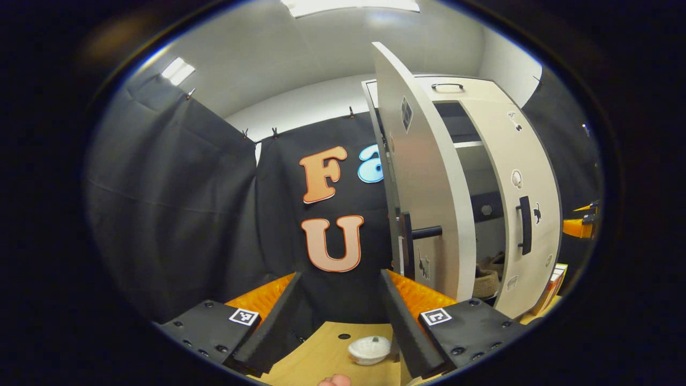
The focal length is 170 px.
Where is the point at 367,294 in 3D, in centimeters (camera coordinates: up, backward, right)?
(-60.4, -76.9, 13.5)

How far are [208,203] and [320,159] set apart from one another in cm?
66.9

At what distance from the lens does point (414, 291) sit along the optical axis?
9.9 cm

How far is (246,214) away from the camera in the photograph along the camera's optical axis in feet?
2.637

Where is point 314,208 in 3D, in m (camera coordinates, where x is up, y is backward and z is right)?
(-0.081, -0.925, -0.149)

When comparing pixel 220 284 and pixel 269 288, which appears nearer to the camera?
pixel 269 288

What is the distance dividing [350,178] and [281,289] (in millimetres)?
825

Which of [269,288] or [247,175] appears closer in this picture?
[269,288]

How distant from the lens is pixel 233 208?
0.731m

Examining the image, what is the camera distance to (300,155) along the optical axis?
1019 millimetres

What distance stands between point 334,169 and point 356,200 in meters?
0.237

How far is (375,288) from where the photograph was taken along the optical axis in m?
0.763

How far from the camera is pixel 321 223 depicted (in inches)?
35.15

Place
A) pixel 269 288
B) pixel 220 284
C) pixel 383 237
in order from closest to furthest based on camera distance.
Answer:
pixel 269 288 → pixel 220 284 → pixel 383 237

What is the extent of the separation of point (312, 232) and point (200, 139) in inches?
31.78

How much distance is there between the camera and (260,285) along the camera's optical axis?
71.6 centimetres

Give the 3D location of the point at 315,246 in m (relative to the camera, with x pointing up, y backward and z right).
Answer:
(-0.314, -0.882, -0.142)

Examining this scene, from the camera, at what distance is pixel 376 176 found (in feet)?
2.849

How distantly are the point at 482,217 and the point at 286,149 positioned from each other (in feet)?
3.843

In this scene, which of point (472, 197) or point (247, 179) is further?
point (247, 179)

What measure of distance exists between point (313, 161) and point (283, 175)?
0.213 metres

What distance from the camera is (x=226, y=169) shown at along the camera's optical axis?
2.432 ft

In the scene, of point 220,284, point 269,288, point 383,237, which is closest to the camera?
point 269,288
